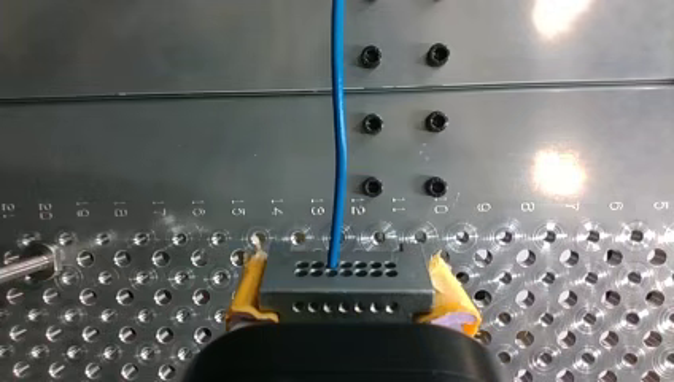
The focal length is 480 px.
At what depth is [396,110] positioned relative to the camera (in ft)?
0.74

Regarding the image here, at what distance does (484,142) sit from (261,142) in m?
0.11

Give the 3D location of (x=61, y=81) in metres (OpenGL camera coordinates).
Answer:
(-0.137, 0.061, -0.238)

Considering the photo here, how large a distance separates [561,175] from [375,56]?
10.3 cm

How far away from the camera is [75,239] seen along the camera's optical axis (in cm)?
24.6

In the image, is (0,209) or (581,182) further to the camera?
(0,209)

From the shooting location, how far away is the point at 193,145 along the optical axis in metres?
0.24

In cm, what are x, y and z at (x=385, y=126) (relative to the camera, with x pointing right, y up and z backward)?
(2.2, 3.7, -22.8)

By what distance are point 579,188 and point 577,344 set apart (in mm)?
76

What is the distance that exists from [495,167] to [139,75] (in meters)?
0.18

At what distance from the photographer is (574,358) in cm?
23.4

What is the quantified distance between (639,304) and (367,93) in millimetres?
164

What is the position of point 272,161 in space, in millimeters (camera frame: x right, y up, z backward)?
(-33, 21, -234)

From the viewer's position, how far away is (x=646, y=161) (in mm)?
221

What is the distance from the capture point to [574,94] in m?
0.22

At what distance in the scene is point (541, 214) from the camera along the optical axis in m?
0.23

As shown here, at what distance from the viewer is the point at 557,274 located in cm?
23.0

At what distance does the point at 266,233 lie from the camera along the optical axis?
9.39 inches

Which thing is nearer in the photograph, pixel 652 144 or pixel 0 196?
pixel 652 144

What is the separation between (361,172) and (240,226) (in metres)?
0.07

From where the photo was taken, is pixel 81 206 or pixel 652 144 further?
pixel 81 206
